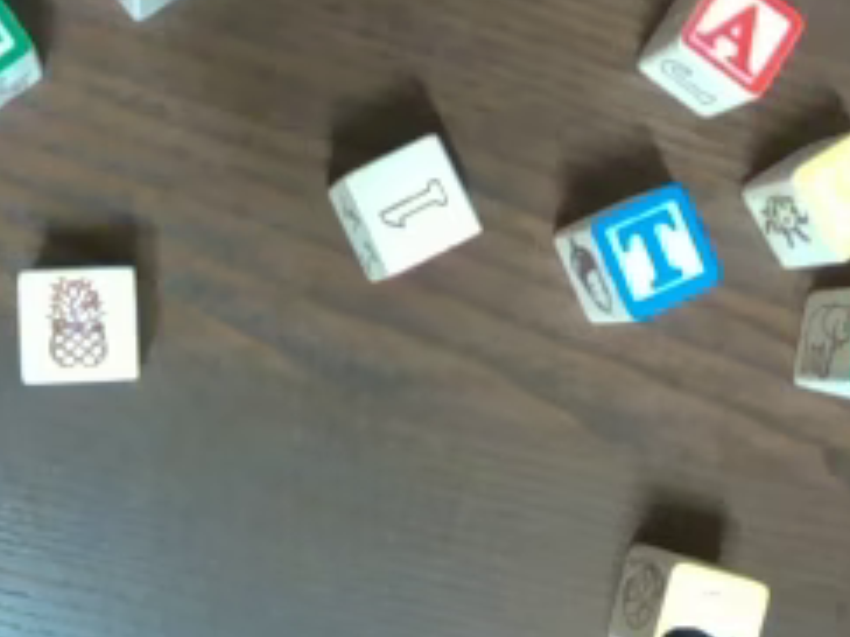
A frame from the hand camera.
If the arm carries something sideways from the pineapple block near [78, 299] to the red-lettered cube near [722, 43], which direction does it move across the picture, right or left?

right

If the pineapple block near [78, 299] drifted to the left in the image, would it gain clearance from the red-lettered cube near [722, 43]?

yes

